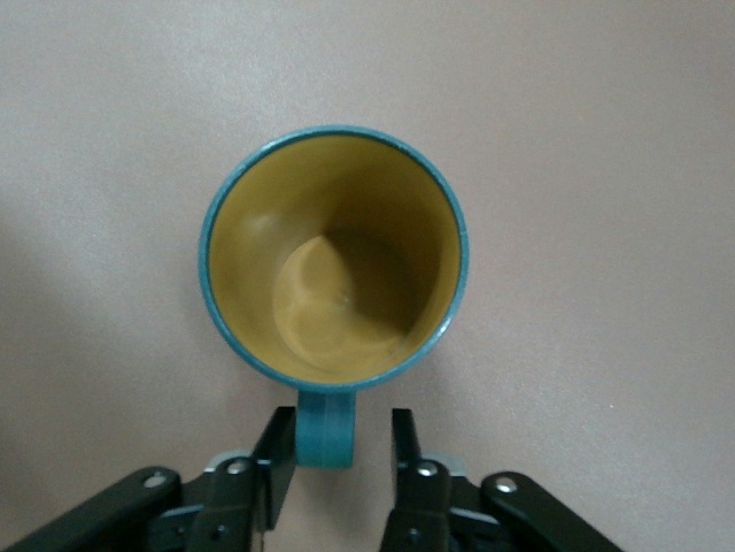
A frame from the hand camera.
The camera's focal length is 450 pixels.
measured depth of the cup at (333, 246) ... 9.0 in.
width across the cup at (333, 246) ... 3.0 in.
